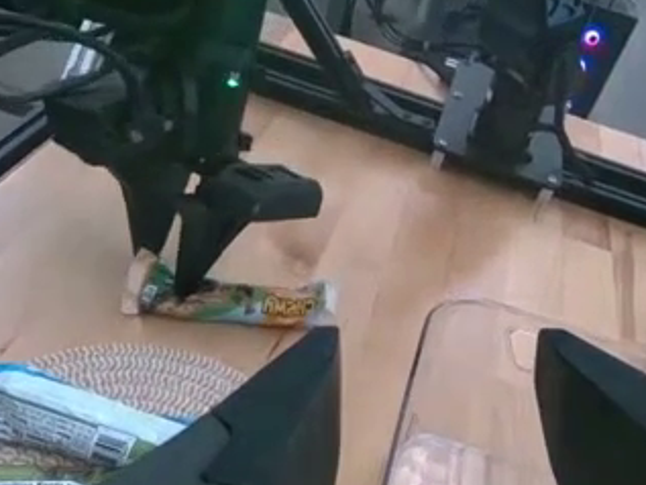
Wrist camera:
Operator: does the spot at pixel 483,184 sit closer to the lens than the spot at pixel 392,261 does
Answer yes or no.
Robot: No
Operator: The spot at pixel 19,420 and the spot at pixel 7,221: how much farther off is the second one? Report lengths in m.
Robot: Approximately 0.136 meters
Operator: What's the distance from my viewpoint to the spot at pixel 512,153? Report lengths in m.
Robot: Approximately 0.604 meters
Operator: Out of the spot at pixel 577,78 and the spot at pixel 178,223, which one is the farther away?
Robot: The spot at pixel 577,78
Operator: How much is the distance from the spot at pixel 577,78 to the spot at pixel 483,184? Report lengths in m.
Robot: Approximately 0.125 meters
